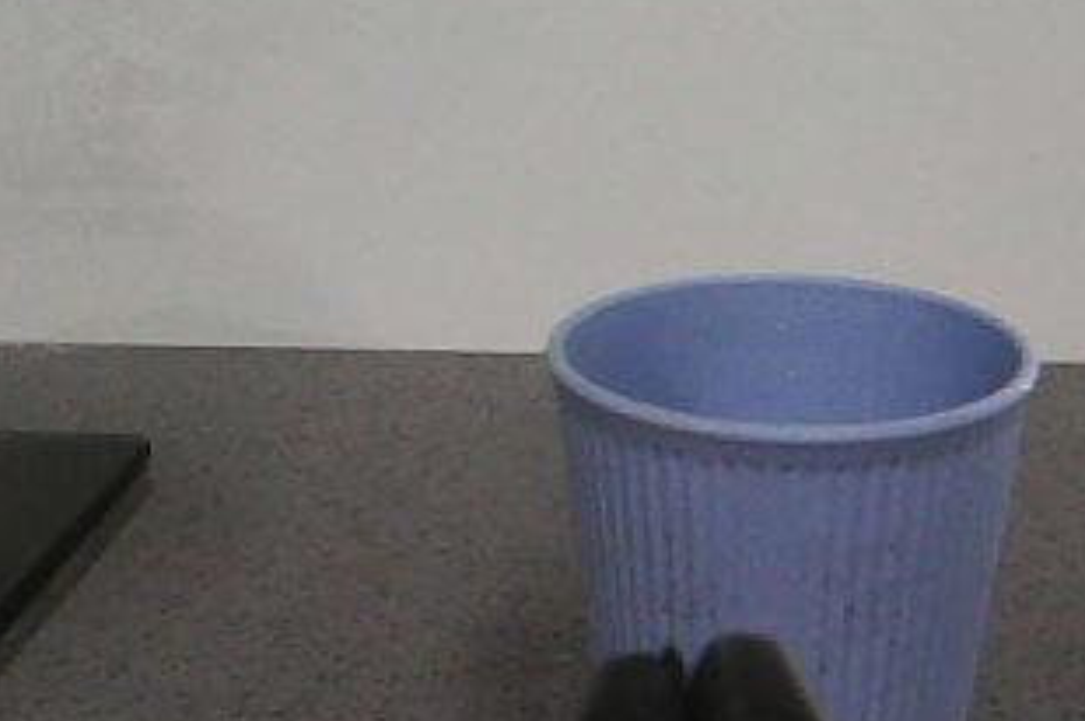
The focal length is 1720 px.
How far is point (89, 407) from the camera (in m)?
0.551
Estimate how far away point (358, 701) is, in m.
0.384
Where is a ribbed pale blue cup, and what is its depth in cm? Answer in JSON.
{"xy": [789, 439], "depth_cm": 25.2}
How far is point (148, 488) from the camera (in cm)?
49.3
